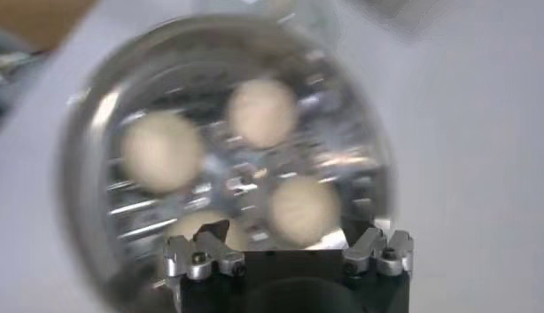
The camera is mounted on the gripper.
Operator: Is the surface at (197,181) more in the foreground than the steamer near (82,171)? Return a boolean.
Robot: false
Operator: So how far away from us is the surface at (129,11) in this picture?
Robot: 47.5 centimetres
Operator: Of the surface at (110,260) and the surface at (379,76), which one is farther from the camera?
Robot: the surface at (379,76)
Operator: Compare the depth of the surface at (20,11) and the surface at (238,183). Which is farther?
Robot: the surface at (20,11)
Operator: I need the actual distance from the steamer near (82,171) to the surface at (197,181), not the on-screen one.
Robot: 9.8 centimetres
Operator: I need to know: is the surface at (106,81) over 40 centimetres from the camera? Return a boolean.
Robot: false
